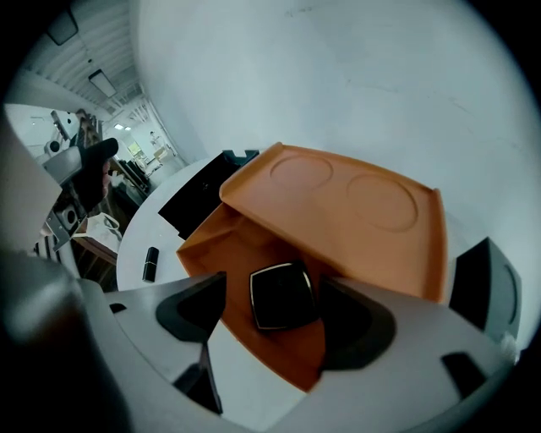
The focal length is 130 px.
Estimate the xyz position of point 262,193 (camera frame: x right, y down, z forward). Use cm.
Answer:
(-1.1, -2.5, 14.9)

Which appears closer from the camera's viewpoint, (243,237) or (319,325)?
(319,325)

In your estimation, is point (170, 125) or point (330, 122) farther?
point (170, 125)

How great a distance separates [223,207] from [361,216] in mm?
162

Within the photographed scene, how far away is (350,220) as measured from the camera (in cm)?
10.5

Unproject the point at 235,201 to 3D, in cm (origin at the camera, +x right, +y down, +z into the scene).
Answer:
(-4.3, -1.5, 15.1)

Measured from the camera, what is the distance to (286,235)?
111mm

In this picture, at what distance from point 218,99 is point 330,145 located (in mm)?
479

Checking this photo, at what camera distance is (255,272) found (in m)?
0.14

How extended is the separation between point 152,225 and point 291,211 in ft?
1.29

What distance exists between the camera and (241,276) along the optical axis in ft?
0.52

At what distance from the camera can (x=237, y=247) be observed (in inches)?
7.22

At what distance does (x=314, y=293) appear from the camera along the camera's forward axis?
11.1cm

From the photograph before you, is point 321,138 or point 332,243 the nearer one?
point 332,243

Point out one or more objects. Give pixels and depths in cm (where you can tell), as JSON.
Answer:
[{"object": "small dark tube", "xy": [150, 264]}, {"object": "black square compact", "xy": [283, 296], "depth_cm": 11.5}]

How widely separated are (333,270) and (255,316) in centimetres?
9.0

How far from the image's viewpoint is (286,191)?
14.3 centimetres

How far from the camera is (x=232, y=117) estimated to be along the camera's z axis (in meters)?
0.42
